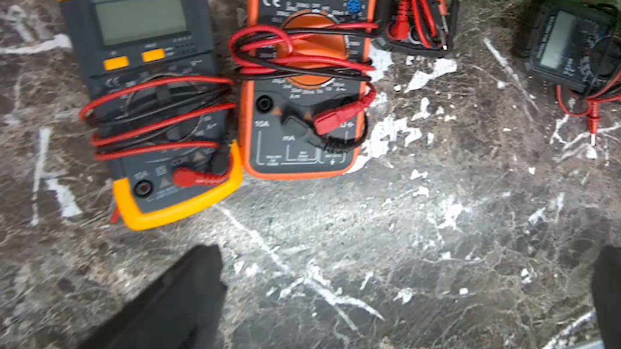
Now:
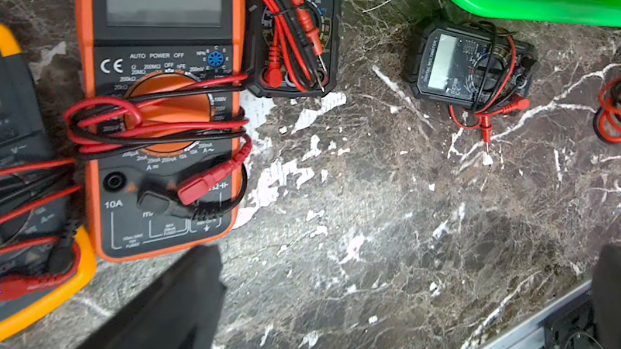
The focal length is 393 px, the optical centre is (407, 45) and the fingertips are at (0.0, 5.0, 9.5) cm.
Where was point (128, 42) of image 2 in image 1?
out of view
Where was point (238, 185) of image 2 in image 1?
[361, 127]
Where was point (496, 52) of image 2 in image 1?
[616, 35]
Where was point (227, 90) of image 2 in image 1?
[360, 36]
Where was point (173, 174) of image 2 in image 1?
[310, 106]
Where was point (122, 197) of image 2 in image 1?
[269, 118]
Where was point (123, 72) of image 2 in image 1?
[279, 7]
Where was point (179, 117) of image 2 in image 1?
[321, 53]
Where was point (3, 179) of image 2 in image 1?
[184, 85]
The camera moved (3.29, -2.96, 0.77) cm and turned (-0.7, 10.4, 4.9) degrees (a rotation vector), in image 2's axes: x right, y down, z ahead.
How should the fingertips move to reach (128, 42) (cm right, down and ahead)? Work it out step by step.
In image 1: out of view, so can't triangulate
Estimated depth ≈ 21.4 cm
Right of the camera = (x − centre x) × depth ÷ focal length = (128 − 407) × 21.4 ÷ 393 = -15.2 cm
Down from the camera = (y − centre y) × depth ÷ focal length = (42 − 45) × 21.4 ÷ 393 = -0.2 cm
Offset = (right, down, depth) − fingertips = (-15.2, -0.2, 21.4) − (0.0, 5.0, 9.5) = (-15.2, -5.2, 11.9) cm
If I closed now, would that point be between the fingertips? no
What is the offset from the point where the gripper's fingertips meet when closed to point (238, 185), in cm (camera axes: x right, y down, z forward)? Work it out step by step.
In image 1: (361, 127)
Lens distortion: small
Corrected for the turn = (361, 127) rotated by (0.7, -10.4, -4.9) degrees = (294, 132)
Shift in x = 294 − 238 = 56 px
Pixels from centre = 294 − 407 = -113 px
Depth = (focal length × move right − pixels from centre × move ahead) ÷ shift = (393 × 3.29 − (-113) × 0.77) ÷ 56 = (1292.97 − (-87.01)) ÷ 56 = 1379.98 ÷ 56 = 24.6 cm
Right of the camera ≈ -10.5 cm
Down from the camera ≈ 8.2 cm
Offset = (right, down, depth) − fingertips = (-10.5, 8.2, 24.6) − (0.0, 5.0, 9.5) = (-10.5, 3.2, 15.1) cm
If I closed now, would that point be between the fingertips? no
